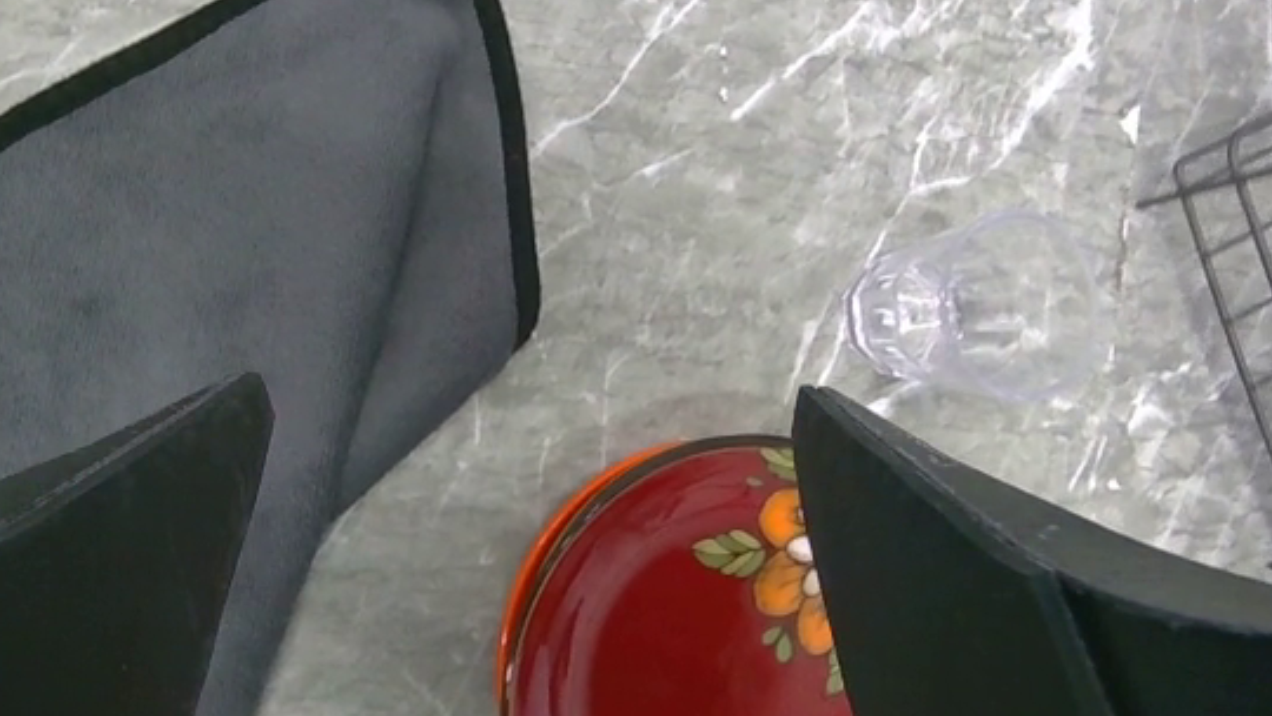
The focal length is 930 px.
To centre the cup, which direction would be productive to pan, left or right?
Answer:
right
If the cup gets towed away from the middle of the image, which side goes first, left or right?
Answer:
right
